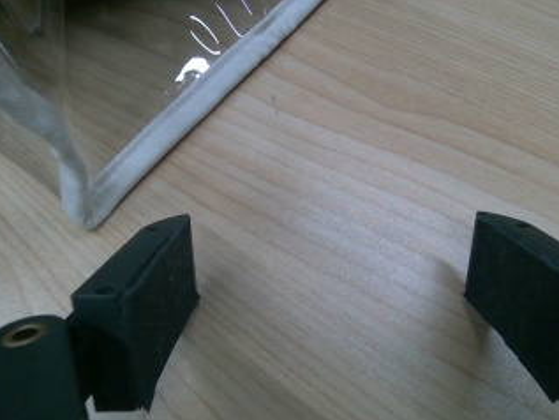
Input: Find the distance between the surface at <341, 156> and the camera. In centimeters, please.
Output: 13.3cm
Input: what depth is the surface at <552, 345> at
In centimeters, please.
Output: 6.2cm
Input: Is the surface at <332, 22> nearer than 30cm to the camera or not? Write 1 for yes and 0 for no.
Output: 1
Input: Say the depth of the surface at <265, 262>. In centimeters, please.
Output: 11.7cm
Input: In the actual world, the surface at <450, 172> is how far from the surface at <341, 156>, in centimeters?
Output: 3.8cm
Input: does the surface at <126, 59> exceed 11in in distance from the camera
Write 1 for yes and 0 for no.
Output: 0
